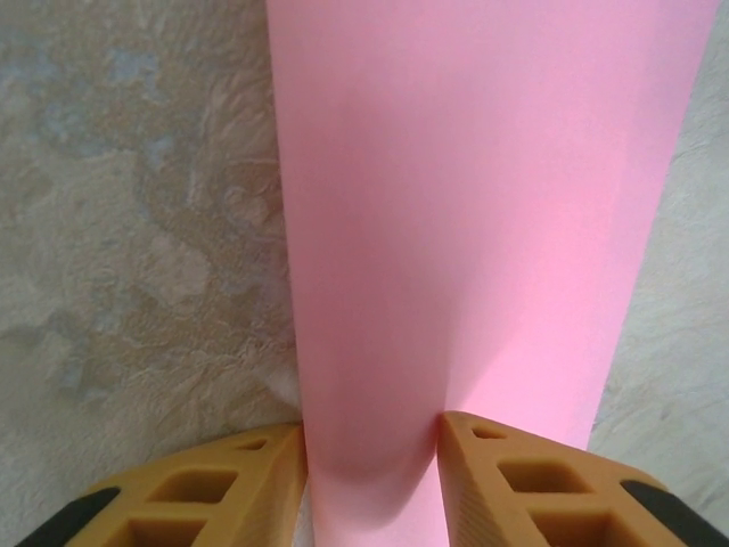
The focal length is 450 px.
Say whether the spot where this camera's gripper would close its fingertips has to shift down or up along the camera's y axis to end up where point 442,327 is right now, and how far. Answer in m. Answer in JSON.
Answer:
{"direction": "up", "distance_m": 0.024}

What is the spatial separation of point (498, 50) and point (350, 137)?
0.03m

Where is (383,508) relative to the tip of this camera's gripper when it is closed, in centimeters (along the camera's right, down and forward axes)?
(0.4, 1.8, 0.3)

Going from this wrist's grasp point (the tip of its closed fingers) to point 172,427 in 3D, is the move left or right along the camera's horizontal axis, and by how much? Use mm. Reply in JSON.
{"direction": "left", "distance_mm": 30}

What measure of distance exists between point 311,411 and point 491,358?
4.0cm

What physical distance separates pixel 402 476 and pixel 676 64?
0.325 ft

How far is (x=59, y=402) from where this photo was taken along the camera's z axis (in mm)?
60

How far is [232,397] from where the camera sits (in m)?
0.07

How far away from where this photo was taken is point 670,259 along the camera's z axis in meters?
0.11

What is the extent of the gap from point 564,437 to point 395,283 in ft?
0.27

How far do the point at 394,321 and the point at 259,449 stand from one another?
0.03 metres

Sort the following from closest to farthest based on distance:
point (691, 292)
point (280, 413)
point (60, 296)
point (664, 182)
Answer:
point (60, 296), point (280, 413), point (664, 182), point (691, 292)

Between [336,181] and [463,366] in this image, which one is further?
[463,366]

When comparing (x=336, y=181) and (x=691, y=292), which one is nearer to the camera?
(x=336, y=181)

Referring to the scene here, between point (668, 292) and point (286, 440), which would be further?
point (668, 292)

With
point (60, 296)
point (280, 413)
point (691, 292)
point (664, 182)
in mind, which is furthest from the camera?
point (691, 292)

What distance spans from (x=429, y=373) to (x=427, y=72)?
5.4 centimetres

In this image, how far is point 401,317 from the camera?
0.08 m

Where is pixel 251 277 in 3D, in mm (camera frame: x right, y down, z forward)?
(-16, 1, 65)

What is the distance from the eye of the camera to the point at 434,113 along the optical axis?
66mm

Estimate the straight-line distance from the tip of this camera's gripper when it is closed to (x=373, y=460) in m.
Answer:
0.007

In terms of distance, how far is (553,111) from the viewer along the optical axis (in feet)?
0.25

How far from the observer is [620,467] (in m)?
0.07

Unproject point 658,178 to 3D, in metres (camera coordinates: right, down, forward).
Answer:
(0.065, -0.020, 0.096)

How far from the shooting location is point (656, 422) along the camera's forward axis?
0.481ft

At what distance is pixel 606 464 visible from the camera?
0.07 m

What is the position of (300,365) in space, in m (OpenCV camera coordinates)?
(-0.010, 0.016, 0.075)
